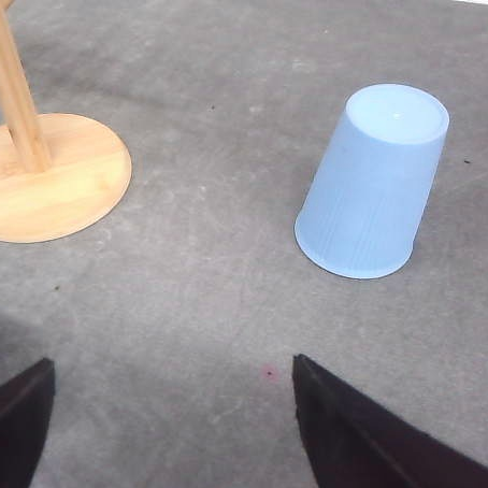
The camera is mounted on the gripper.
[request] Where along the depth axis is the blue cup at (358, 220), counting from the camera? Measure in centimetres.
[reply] 31.1 cm
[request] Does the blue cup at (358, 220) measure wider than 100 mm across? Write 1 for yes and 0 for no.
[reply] 0
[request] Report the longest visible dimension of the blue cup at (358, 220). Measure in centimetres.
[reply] 12.7 cm
